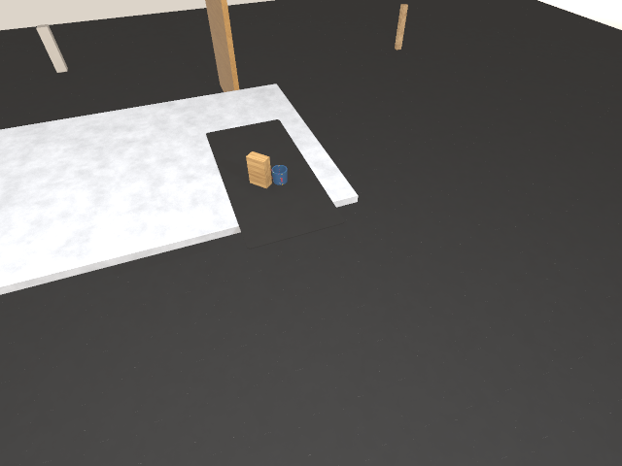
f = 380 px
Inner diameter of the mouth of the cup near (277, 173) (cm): 3.9
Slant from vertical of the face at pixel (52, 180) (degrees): 90
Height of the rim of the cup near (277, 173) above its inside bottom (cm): 3.7
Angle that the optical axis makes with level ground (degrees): 45
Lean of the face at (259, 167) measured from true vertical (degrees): 0
